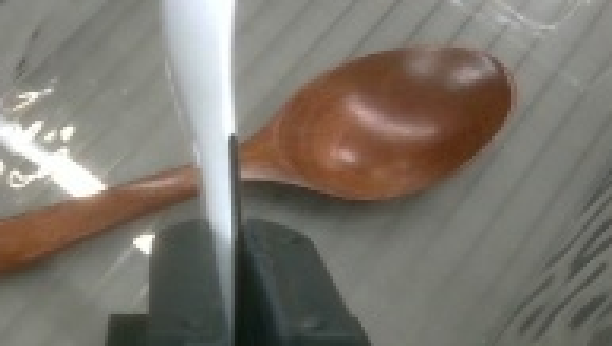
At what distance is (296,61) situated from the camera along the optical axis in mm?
216

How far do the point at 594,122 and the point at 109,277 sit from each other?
0.153 metres

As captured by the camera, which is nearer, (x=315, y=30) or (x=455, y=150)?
(x=455, y=150)

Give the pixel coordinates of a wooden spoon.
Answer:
(191, 173)

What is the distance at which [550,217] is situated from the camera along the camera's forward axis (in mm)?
215

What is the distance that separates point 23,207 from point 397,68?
4.26 inches

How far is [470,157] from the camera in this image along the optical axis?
19.7 centimetres

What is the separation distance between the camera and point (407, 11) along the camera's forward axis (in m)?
0.232

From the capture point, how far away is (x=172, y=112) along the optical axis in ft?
0.661

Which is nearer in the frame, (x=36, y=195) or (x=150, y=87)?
(x=36, y=195)

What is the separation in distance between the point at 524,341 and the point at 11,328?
0.133 meters

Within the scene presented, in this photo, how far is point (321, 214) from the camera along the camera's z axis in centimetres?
19.9

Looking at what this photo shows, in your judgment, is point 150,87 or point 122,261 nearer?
point 122,261

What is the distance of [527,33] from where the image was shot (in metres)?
0.238

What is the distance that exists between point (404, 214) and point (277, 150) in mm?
43

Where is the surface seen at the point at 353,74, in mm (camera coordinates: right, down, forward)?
(12, -26, 194)

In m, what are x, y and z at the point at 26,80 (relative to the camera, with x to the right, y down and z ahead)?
(-0.082, -0.028, 0.195)

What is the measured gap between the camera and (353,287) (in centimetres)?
19.2
